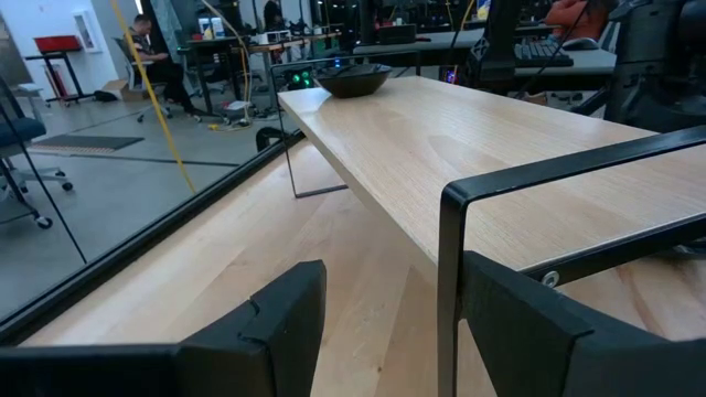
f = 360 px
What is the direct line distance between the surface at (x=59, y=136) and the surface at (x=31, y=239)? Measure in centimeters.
About 237.2 cm
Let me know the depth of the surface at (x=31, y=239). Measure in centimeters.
About 216.0 cm
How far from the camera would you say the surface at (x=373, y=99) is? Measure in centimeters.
About 38.2 cm
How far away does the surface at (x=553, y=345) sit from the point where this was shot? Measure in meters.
About 0.062 m
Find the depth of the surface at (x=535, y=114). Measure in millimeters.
About 305 mm
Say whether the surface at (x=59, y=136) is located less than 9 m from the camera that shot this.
Yep
